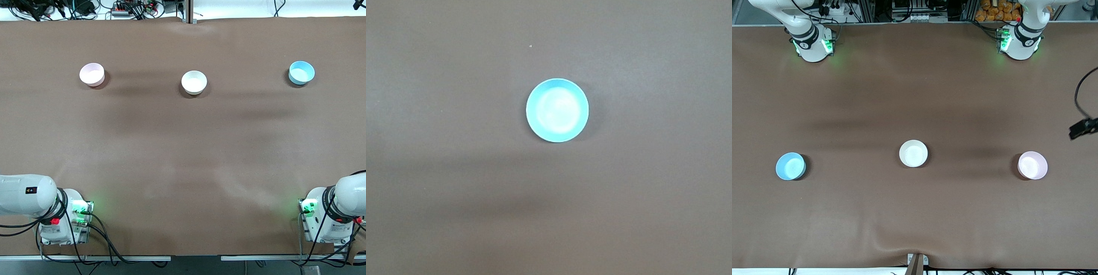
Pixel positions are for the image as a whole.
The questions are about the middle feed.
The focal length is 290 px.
<question>Judging by the image, how wide do you think the blue bowl located at x=557, y=110 is? Round it. Say it as you would aloud.</question>
<answer>twelve centimetres</answer>
